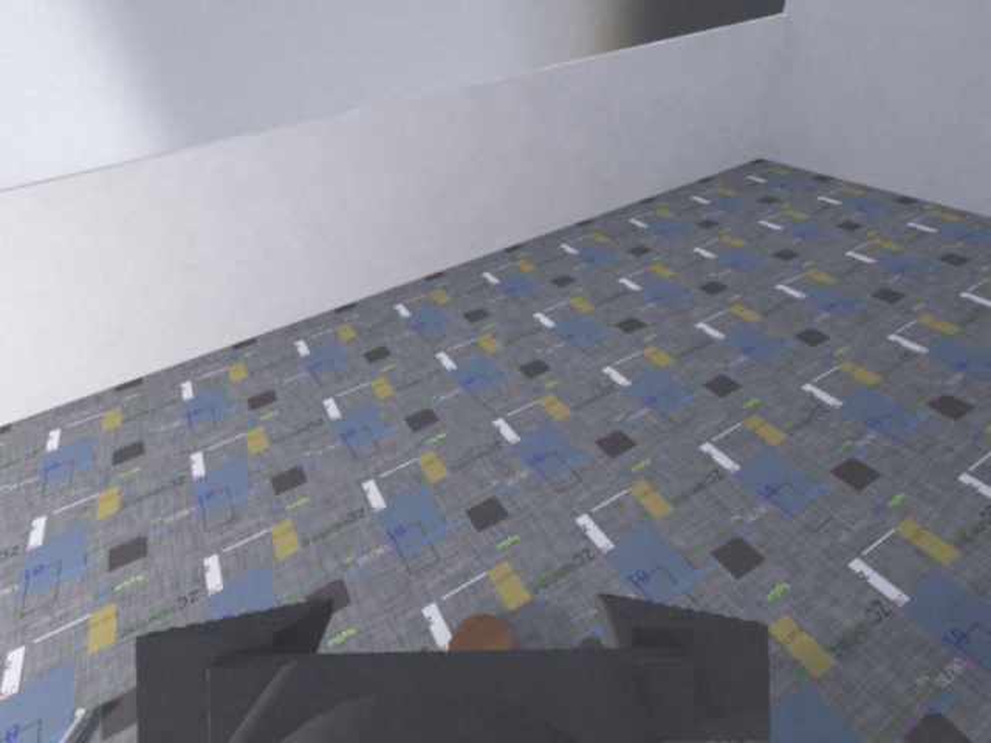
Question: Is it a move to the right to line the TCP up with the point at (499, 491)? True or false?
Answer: True

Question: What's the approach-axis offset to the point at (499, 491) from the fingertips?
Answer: Approx. 42.4 cm

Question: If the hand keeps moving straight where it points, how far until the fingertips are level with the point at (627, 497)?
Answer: Approx. 39.9 cm

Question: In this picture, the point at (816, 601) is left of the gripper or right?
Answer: Right

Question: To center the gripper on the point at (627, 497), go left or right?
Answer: Right

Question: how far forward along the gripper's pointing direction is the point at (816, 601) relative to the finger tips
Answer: Approx. 29.3 cm

